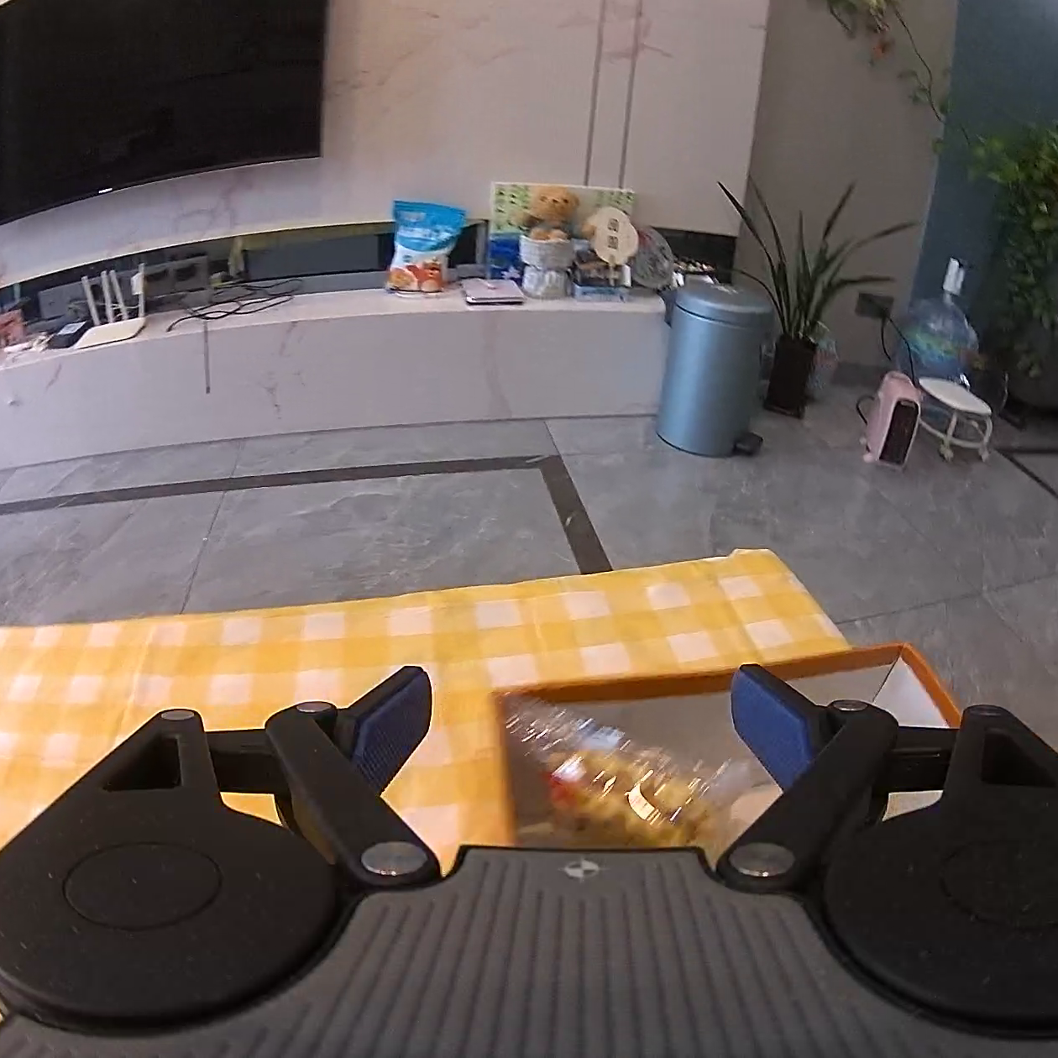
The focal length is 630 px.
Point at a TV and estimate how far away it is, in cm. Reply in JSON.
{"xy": [173, 78], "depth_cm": 96.9}
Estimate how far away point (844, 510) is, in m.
1.391
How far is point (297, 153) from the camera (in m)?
1.196
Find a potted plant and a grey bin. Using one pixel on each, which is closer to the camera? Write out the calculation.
Potted plant: pixel (803, 286), depth ≈ 164.4 cm
Grey bin: pixel (719, 324), depth ≈ 136.3 cm
Compare the depths: 136.3 < 164.4
Closer: grey bin
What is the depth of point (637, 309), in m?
1.511
